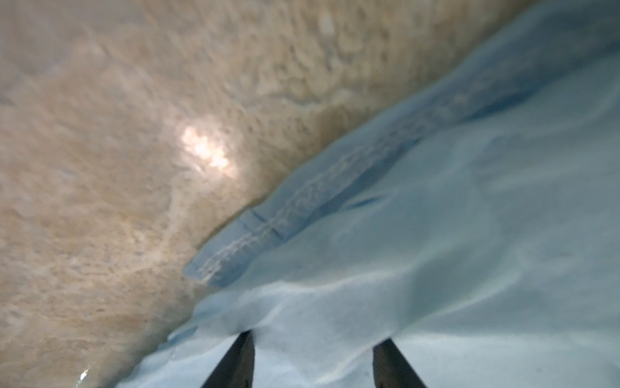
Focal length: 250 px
depth at the spot at pixel (x=133, y=346) (cm): 10.5
estimated depth of the spot at pixel (x=164, y=329) (cm): 9.7
camera-to-spot at pixel (x=217, y=273) distance (cm): 7.6
closest between the spot at pixel (x=460, y=19) and the spot at pixel (x=159, y=232): spot at pixel (x=460, y=19)
the spot at pixel (x=89, y=311) observed depth (cm): 9.1
range to the spot at pixel (x=31, y=144) (cm): 5.4
